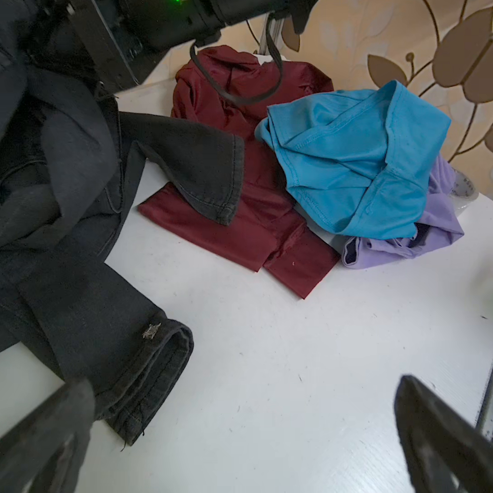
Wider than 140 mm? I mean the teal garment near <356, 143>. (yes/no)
Yes
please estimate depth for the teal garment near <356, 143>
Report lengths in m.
0.437 m
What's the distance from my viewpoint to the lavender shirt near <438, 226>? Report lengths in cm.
44.3 cm
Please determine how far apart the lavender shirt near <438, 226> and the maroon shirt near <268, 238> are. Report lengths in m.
0.252 m
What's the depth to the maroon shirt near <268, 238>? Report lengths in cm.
41.3 cm
